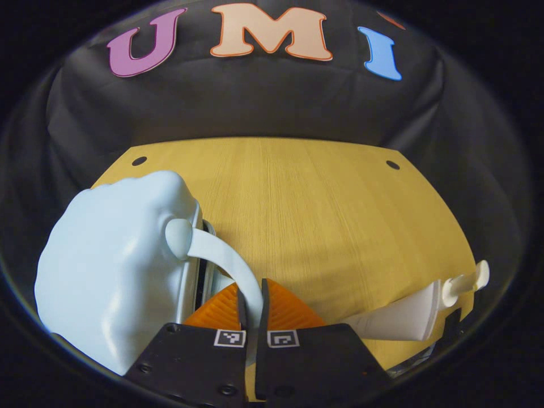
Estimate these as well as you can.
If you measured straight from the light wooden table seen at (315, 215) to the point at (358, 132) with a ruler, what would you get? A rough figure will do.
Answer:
18 in
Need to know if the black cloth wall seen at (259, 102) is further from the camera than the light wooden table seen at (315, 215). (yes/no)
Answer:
Yes
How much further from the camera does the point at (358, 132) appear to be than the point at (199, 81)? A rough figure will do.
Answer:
7 in
